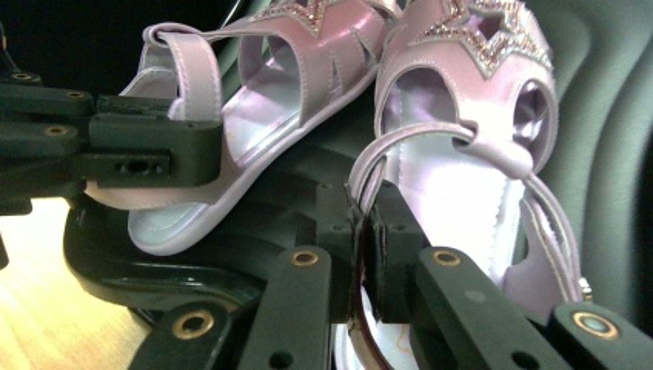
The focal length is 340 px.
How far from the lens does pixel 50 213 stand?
0.34 m

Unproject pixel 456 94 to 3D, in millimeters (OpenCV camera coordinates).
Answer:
(36, -24, 91)

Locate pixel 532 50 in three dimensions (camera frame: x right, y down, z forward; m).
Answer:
(0.059, -0.038, 0.095)

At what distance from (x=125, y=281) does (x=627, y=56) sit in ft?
0.82

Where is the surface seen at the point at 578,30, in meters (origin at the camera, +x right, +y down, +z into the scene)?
(0.125, -0.077, 0.165)

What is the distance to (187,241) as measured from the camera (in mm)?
155

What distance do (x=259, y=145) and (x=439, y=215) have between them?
0.09 metres

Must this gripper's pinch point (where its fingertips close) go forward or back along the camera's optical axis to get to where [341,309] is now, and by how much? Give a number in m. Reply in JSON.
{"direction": "back", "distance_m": 0.036}

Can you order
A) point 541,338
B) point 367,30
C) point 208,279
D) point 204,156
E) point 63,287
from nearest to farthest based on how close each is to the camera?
point 541,338 < point 204,156 < point 208,279 < point 367,30 < point 63,287

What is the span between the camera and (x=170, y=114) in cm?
11.7

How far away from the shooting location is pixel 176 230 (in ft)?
0.51

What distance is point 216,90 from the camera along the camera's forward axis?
0.12 metres

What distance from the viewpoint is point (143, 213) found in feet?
0.54

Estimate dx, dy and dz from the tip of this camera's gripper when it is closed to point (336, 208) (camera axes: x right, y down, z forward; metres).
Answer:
(-0.006, 0.000, -0.025)

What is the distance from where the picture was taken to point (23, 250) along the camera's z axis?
0.990 ft

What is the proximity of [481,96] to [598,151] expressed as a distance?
0.09m

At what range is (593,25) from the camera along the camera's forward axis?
0.538ft

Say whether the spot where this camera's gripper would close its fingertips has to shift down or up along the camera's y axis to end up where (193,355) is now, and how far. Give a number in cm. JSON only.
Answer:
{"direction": "down", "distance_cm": 1.8}

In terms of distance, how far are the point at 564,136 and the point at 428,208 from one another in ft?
0.27

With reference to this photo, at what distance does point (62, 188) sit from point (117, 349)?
193 millimetres

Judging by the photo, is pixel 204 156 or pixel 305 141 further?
pixel 305 141

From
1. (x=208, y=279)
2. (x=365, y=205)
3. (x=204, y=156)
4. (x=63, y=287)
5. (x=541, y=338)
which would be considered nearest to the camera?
(x=541, y=338)

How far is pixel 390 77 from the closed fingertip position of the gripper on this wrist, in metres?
0.04

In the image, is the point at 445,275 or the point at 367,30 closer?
the point at 445,275

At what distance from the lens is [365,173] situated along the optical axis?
10.0cm

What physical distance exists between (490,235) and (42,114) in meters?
0.16

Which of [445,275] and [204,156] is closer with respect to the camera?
[445,275]
